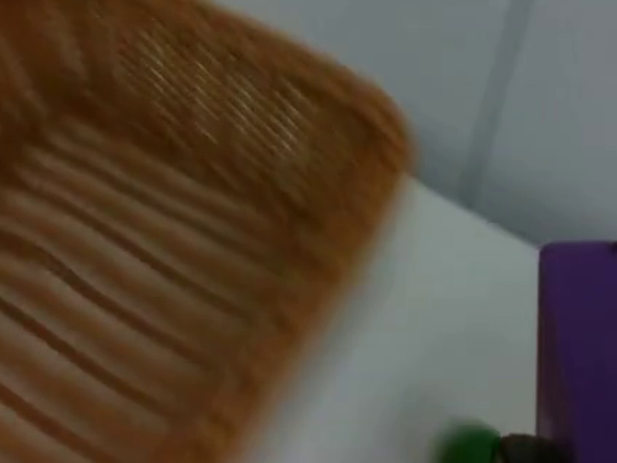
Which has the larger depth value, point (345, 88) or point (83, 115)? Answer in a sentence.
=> Depth comparison of point (345, 88) and point (83, 115): the farther is point (83, 115).
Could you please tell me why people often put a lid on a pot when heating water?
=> A lid keeps heat and steam in, so the water boils sooner.
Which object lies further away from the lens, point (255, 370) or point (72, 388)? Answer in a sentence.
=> Between point (255, 370) and point (72, 388), the greater distance from the camera belongs to point (72, 388).
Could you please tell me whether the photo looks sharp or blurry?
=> Quite blurry.
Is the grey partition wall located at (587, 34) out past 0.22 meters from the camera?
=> yes
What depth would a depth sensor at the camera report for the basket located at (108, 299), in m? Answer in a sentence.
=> From the viewpoint of this photo, the basket located at (108, 299) is 0.540 meters away.
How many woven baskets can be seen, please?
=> There is one woven basket in view.
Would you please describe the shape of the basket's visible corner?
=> The basket's visible corner is rounded.
